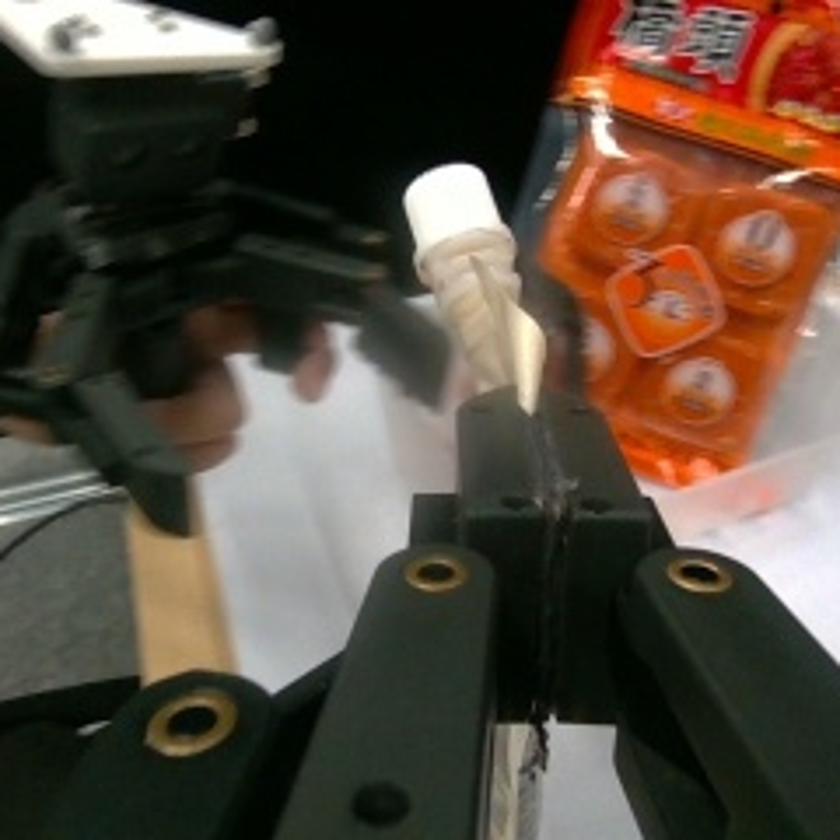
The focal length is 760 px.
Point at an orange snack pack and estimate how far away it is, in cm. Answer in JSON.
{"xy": [740, 155], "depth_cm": 39.0}
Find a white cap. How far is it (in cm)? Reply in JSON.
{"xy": [449, 201], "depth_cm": 12.6}
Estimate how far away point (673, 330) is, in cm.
40.6
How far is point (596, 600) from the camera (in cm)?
7.9
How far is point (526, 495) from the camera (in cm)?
8.0
